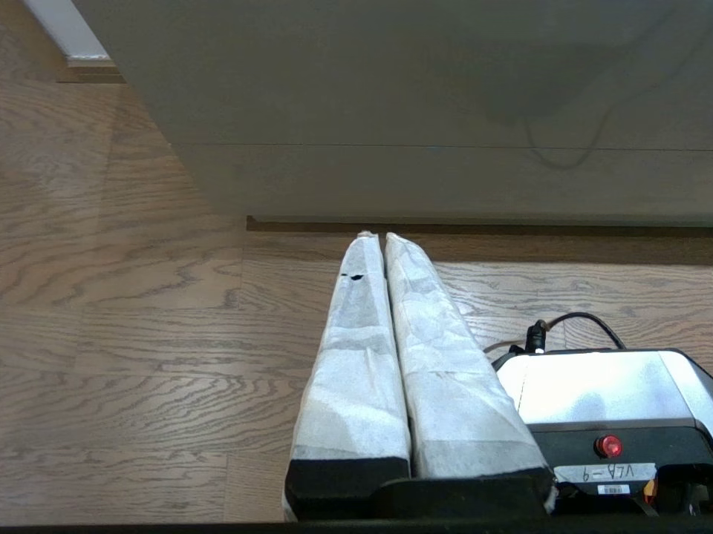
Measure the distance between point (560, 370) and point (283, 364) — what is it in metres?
0.483

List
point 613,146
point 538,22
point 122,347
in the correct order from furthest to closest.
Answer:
point 122,347
point 613,146
point 538,22

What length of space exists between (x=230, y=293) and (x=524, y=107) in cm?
62.2

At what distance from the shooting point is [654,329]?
92.1cm

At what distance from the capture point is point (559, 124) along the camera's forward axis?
604mm

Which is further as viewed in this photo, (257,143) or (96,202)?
(96,202)

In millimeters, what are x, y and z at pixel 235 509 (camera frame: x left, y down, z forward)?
(215, 427, 832)

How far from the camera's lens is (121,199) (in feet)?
3.258

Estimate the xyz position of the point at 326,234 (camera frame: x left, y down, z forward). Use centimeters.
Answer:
(6.2, -6.4, 96.8)

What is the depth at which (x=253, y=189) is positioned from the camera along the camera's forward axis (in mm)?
790

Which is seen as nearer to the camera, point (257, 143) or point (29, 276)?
point (257, 143)

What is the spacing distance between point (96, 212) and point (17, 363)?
0.331m

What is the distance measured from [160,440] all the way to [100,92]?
0.773m

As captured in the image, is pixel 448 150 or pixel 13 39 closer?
pixel 448 150

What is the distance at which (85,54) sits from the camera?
1.037m

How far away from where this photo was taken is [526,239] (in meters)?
0.967

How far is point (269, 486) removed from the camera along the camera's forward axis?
0.842 metres

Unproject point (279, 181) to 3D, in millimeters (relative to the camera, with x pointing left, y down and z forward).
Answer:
(123, -136, 764)

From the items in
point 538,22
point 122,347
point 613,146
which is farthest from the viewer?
point 122,347

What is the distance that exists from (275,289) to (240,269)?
0.083 meters

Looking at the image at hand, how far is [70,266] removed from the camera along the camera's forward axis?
3.123 ft

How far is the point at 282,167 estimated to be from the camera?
0.717 metres

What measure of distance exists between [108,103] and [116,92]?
31mm
